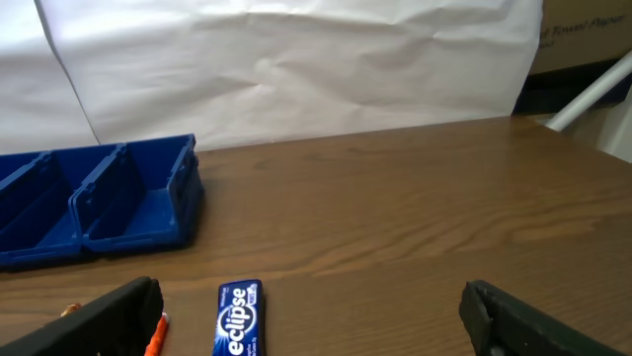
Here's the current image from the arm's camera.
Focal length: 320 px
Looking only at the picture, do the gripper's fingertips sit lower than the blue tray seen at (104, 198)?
Yes.
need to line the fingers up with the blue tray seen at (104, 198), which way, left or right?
Left.
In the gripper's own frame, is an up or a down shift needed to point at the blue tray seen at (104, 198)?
Down.
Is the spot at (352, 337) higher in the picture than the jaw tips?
No.
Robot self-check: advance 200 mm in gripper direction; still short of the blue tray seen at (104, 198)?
Yes.
